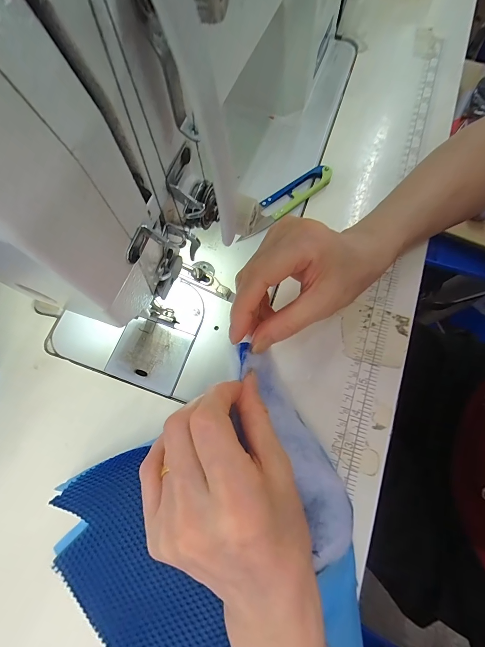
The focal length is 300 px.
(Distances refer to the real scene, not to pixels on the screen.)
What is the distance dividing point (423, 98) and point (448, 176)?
16.4 cm

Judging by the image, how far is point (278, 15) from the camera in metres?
0.242

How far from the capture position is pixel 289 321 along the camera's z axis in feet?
0.609

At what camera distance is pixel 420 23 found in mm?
476

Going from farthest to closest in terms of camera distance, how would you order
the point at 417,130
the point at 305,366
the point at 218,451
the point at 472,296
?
the point at 472,296 → the point at 417,130 → the point at 305,366 → the point at 218,451

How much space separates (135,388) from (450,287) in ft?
2.978

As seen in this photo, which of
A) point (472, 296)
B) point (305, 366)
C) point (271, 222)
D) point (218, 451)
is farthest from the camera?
point (472, 296)

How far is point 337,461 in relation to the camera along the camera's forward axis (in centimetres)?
22.6

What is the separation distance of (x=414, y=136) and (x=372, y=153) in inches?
2.09

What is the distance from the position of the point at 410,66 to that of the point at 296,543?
502 millimetres

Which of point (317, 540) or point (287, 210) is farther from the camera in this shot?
point (287, 210)

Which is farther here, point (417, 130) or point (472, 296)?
point (472, 296)

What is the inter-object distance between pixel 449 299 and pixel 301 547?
3.031 feet

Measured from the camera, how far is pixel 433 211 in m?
0.236

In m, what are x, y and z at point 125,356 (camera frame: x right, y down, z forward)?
(-0.100, 0.028, 0.256)

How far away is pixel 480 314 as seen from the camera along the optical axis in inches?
39.65

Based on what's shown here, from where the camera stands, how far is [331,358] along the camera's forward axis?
0.251m

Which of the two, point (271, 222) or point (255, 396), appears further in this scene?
point (271, 222)

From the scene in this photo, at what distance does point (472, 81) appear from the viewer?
1.980 ft

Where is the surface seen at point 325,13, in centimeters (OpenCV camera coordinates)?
(8.3, -30.9, 29.9)

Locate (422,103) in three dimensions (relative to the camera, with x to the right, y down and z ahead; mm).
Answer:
(201, -245, 333)

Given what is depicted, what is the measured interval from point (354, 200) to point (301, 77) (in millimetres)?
143

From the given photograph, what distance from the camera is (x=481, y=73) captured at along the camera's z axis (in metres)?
0.596
